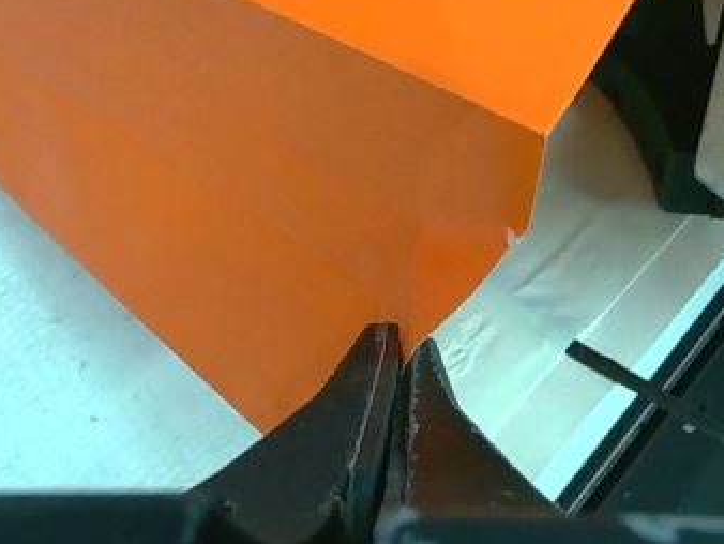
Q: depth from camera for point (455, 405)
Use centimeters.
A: 10.6
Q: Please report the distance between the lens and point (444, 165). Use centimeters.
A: 11.9
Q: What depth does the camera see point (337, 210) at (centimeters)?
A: 14.2
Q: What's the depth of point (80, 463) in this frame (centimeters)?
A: 31.8
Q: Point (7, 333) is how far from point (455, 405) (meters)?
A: 0.250
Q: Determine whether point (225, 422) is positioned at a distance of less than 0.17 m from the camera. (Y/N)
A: N
